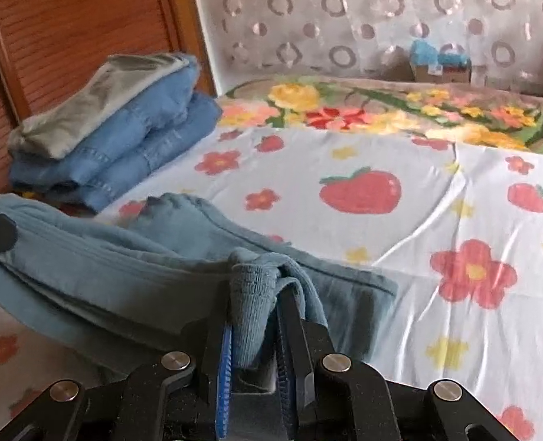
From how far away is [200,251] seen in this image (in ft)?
0.951

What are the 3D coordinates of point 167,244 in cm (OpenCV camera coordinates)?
(-8.6, 2.0, 29.3)

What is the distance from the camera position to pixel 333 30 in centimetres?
185.4

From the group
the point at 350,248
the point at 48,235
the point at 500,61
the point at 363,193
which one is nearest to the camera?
the point at 48,235

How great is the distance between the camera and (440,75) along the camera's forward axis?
1.566 m

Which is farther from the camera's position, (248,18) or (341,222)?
(248,18)

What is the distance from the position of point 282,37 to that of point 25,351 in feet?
7.054

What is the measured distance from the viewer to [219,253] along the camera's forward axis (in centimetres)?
28.7

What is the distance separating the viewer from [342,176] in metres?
0.363

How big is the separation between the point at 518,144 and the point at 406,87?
518mm

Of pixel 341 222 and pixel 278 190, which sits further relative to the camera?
pixel 278 190

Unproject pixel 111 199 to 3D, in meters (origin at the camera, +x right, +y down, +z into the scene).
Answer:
(-0.176, -0.022, 0.375)

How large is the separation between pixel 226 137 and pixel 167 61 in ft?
0.444

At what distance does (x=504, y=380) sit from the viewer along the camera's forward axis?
168 millimetres

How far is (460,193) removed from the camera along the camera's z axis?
310mm

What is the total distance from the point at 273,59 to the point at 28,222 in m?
2.190

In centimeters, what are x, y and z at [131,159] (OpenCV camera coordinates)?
(-16.0, -6.9, 39.3)

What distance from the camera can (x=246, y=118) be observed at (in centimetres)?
116.7

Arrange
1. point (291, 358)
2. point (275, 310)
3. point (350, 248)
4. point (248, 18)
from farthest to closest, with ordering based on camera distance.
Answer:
point (248, 18), point (350, 248), point (275, 310), point (291, 358)

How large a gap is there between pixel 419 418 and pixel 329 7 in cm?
211.9

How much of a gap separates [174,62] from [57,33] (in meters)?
0.665

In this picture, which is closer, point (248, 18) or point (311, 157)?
point (311, 157)

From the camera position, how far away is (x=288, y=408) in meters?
0.075
